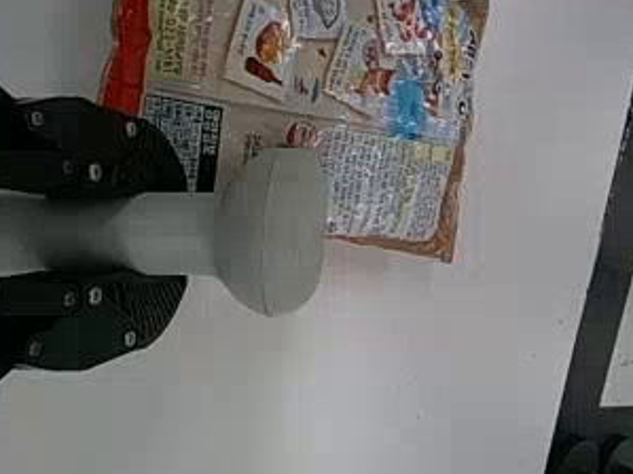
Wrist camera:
The range from the camera to pixel x=246, y=128 is 21.2 centimeters.
The range from the camera to pixel x=68, y=66 is 21.7 centimeters.
The range from the camera to pixel x=479, y=305 is 38.9 centimeters.
The range from the camera to pixel x=269, y=51 is 21.2 centimeters.
The range from the camera to pixel x=593, y=439 is 203.7 centimeters.
